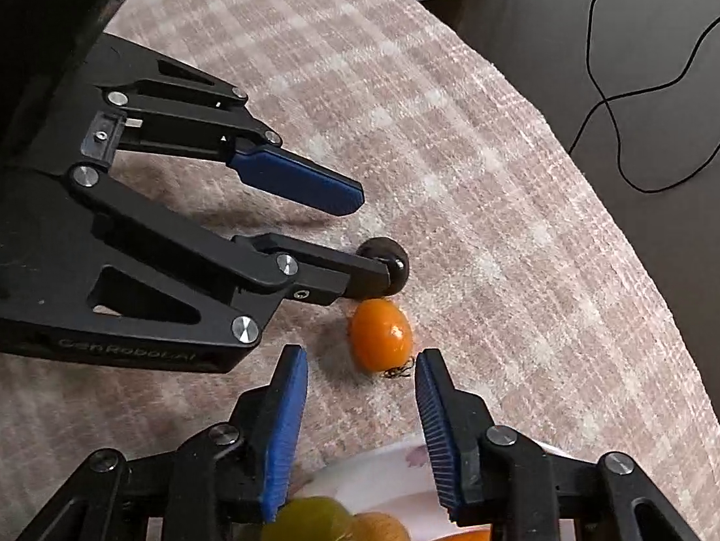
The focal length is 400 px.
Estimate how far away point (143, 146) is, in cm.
12.5
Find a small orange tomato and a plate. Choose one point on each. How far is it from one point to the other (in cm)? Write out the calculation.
Small orange tomato: at (381, 335), depth ≈ 14.8 cm
Plate: at (392, 479), depth ≈ 12.5 cm
Difference across the image ≈ 4.9 cm
Depth difference = 14.8 - 12.5 = 2.3 cm
Total distance = √(difference across the image² + depth difference²) = √(4.9² + 2.3²) = 5.4 cm
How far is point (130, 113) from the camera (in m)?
0.110
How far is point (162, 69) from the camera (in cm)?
13.3
